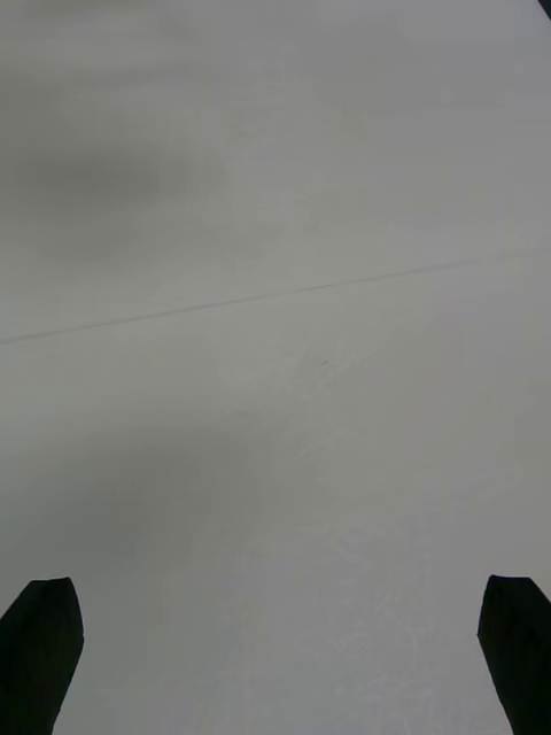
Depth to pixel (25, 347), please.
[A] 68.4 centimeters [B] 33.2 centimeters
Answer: [B] 33.2 centimeters
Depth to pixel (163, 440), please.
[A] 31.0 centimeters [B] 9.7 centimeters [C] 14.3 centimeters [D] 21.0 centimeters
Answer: [A] 31.0 centimeters
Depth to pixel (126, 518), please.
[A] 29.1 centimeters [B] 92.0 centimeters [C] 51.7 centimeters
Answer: [A] 29.1 centimeters
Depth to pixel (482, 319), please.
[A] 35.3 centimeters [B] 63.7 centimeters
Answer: [A] 35.3 centimeters
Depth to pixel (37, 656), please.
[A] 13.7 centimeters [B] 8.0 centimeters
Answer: [B] 8.0 centimeters
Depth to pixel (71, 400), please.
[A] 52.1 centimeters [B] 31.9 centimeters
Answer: [B] 31.9 centimeters
